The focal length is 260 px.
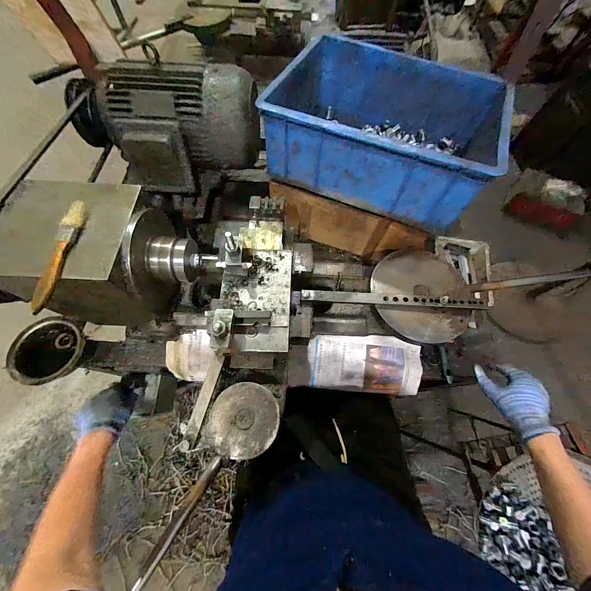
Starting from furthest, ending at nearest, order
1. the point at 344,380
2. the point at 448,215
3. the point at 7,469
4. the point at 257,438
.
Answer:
1. the point at 7,469
2. the point at 344,380
3. the point at 448,215
4. the point at 257,438

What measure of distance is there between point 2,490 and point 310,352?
146.4cm

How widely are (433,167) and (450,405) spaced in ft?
4.023

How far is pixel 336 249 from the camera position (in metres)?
0.689

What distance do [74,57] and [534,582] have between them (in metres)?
1.481

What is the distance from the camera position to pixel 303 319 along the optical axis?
0.468 meters

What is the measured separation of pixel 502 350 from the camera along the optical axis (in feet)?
4.788

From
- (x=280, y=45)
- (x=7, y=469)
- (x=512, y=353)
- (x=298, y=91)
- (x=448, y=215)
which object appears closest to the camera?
(x=448, y=215)

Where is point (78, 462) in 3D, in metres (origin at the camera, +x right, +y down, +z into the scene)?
(-0.331, 0.256, 0.403)

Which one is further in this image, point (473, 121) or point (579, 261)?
point (579, 261)

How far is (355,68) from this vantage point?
58.5 cm

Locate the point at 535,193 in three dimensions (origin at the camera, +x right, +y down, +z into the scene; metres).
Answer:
(1.523, -0.651, 1.675)

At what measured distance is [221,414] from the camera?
38.1cm

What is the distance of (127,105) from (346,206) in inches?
18.66

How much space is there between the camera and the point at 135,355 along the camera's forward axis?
0.584 m

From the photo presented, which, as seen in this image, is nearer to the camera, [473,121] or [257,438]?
[257,438]

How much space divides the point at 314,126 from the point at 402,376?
502mm

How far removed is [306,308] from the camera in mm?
475

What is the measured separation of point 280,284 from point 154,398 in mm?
421

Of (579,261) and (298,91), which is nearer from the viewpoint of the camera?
(298,91)

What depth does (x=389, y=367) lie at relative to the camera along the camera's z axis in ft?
1.827

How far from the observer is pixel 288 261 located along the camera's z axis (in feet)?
1.476

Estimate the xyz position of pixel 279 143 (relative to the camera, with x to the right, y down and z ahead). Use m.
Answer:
(-0.030, -0.277, 0.480)
